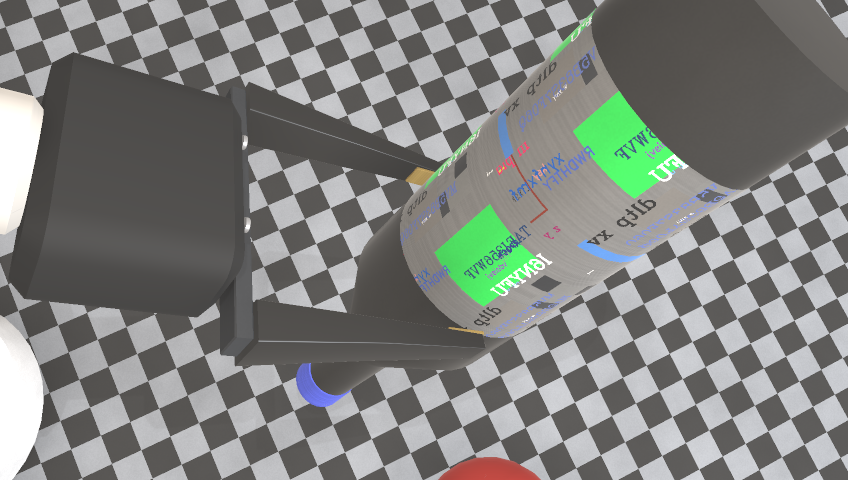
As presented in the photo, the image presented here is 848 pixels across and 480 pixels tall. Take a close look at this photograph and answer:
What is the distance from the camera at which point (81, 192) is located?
176 millimetres

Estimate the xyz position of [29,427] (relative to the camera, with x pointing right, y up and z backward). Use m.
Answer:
(-0.223, -0.106, -0.371)

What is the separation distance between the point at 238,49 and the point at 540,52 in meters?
0.207

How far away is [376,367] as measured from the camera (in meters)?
0.337

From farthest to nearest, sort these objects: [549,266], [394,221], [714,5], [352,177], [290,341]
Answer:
[352,177] > [394,221] > [549,266] > [290,341] > [714,5]

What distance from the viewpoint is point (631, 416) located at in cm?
41.8

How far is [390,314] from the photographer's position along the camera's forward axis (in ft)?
0.900

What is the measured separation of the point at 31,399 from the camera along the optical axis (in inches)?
14.63

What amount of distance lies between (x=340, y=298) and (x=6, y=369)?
187 millimetres

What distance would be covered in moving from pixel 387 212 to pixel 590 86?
0.810ft

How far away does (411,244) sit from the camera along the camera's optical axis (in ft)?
0.851

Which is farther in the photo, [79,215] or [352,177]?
[352,177]

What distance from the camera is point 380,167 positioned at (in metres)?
0.286

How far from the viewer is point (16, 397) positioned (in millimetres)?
358

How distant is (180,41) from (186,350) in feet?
0.669

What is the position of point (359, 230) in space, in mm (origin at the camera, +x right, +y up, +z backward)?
(-42, 6, -425)

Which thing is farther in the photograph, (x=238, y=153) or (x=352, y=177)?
(x=352, y=177)
